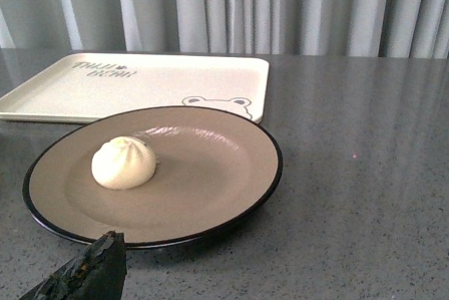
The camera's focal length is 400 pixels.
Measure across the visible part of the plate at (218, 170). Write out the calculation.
True size ≈ 21.5 cm
Opposite edges: (25, 201), (280, 153)
Size in pixels = √((280 − 25)² + (201 − 153)²) = 259 px
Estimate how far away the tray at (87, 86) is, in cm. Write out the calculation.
True size ≈ 37.6 cm
Opposite edges: (16, 88), (266, 88)
Size in pixels = 266 − 16 = 250 px
Distance from the camera = focal length × true size ÷ size in pixels = 400 × 37.6 ÷ 250 = 60.2 cm
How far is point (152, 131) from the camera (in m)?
0.436
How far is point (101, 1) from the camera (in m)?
0.780
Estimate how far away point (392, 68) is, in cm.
71.3
